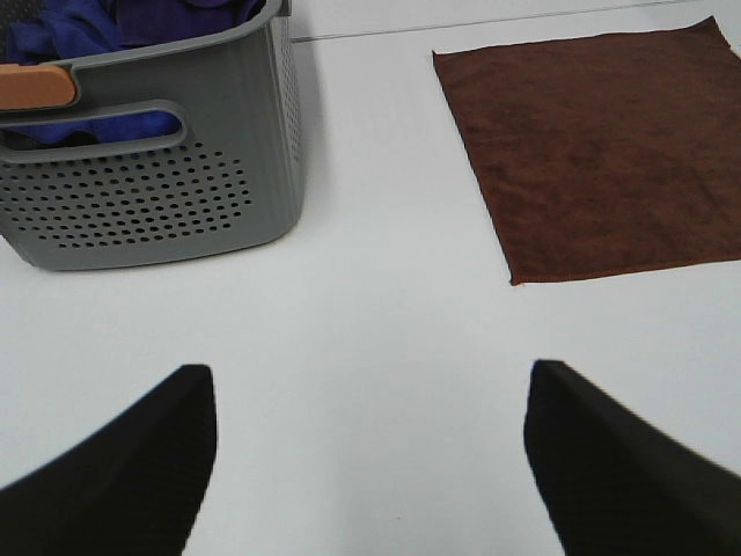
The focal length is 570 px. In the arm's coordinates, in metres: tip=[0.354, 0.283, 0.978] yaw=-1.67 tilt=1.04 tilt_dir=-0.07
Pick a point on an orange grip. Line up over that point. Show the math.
Orange grip: pixel (35, 83)
Spot straight below the gripper: below the picture
Gap right in the picture ≈ -0.182 m
Gap up in the picture ≈ 0.217 m
Picture right, in the arm's axes = (cos(yaw), sin(yaw)) = (cos(-1.67), sin(-1.67)) = (-0.099, -0.995)
Picture up, in the arm's axes = (-sin(yaw), cos(yaw)) = (0.995, -0.099)
Move = gap right × picture right + gap up × picture up = -0.182 × (-0.099, -0.995) + 0.217 × (0.995, -0.099) = (0.234, 0.160) m
New position = tip + move = (0.354, 0.283) + (0.234, 0.160) = (0.588, 0.443) m
Length of the move = √(0.234² + 0.160²) = 0.283 m
Already lined up (within 0.02 m)? 0.283 ≥ 0.02, so no
